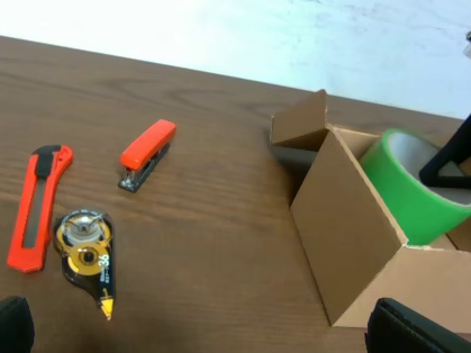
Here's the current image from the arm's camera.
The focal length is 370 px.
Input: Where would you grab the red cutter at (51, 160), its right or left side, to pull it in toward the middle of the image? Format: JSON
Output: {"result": "right"}
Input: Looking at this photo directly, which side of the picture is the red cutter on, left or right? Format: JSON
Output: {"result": "left"}
